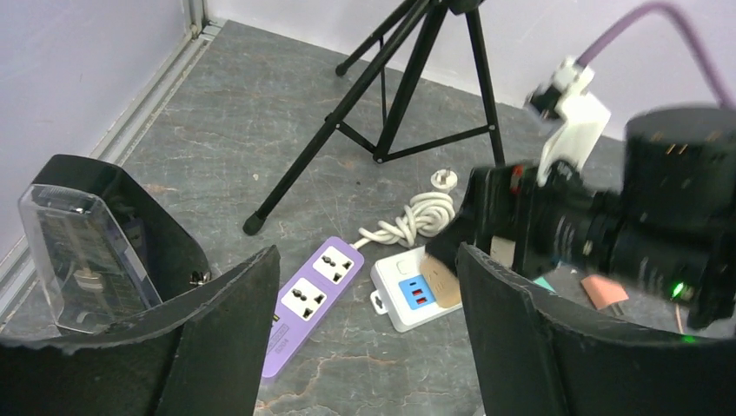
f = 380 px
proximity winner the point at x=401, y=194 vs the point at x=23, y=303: The point at x=23, y=303
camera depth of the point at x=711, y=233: 0.199 m
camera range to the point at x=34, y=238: 0.222 m
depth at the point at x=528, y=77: 0.705 m
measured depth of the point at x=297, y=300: 0.369 m
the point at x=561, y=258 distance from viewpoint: 0.274 m
